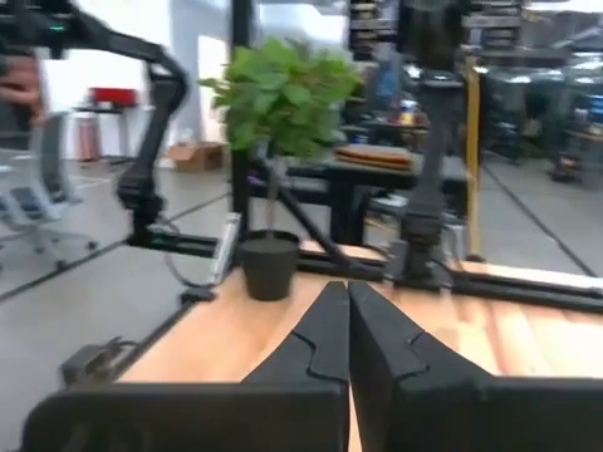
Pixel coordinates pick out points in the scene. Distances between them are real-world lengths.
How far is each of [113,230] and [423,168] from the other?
10.813 ft

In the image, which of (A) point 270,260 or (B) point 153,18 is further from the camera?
(B) point 153,18

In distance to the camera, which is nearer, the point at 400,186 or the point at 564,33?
the point at 400,186

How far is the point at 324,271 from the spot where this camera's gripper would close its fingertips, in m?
0.720

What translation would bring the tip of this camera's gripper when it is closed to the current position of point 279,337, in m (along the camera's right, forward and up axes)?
(-0.045, 0.500, -0.147)

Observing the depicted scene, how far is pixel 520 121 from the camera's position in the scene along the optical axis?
220.15 inches

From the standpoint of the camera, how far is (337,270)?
2.682 ft

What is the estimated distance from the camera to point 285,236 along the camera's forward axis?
2.493 ft

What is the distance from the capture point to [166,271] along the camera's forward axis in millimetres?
2818

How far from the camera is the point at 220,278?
77.5 cm

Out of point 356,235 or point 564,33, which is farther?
point 564,33

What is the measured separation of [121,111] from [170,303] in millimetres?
4413

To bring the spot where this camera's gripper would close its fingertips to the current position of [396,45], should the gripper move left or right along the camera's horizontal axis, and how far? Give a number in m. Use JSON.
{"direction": "right", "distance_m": 0.092}

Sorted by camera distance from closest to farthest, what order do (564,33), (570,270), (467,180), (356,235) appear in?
1. (467,180)
2. (356,235)
3. (570,270)
4. (564,33)

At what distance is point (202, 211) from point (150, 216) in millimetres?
3294

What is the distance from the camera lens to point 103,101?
18.769 ft

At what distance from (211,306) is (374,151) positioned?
83.4 centimetres

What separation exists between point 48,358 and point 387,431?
2208 millimetres

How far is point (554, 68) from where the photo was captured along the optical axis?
5213 mm

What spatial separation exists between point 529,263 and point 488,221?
1.099 meters

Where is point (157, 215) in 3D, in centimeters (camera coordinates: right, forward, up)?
(-32.7, 92.8, 2.4)

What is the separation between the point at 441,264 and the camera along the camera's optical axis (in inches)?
31.51

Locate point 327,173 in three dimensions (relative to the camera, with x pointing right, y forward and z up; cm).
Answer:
(8.3, 130.1, 16.6)

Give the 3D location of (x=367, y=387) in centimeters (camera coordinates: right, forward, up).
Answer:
(1.3, 7.9, -3.2)

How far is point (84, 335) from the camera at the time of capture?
6.679ft

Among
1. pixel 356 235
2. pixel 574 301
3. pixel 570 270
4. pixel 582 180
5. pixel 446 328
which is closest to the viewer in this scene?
pixel 446 328

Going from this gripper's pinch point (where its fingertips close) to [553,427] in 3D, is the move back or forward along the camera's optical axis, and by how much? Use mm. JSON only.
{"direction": "back", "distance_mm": 74}
